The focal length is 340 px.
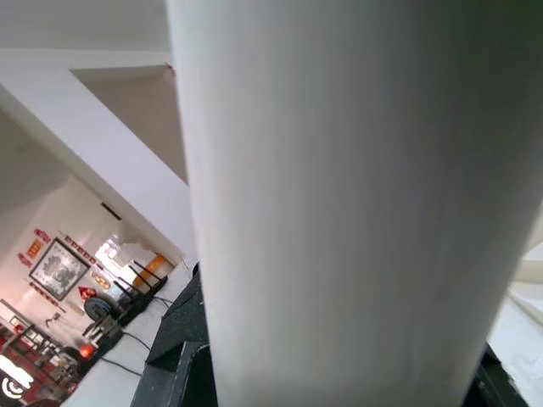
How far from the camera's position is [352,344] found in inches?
2.18

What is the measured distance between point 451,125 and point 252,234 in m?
0.030

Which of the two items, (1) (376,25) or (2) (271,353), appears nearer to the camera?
(1) (376,25)

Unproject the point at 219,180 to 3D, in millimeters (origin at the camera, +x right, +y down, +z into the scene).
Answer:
(-8, -3, 50)

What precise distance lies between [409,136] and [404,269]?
0.064 feet

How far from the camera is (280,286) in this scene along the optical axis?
52 millimetres

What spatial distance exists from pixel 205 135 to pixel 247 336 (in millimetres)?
34

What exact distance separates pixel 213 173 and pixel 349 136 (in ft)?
0.067

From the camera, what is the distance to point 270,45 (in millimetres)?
42

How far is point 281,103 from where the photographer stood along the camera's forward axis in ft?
0.141

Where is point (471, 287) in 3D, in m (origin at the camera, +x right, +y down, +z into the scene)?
(0.031, 0.013, 0.053)

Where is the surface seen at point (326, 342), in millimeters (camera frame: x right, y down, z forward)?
(9, 23, 55)

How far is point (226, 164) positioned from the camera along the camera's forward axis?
0.160 feet

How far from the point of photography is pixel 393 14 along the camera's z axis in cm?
3.7

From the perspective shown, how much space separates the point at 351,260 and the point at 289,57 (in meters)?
0.029

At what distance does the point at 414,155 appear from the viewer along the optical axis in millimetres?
43

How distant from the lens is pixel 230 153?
4.8cm

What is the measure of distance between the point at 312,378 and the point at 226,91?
49mm

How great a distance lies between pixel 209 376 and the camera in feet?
0.215
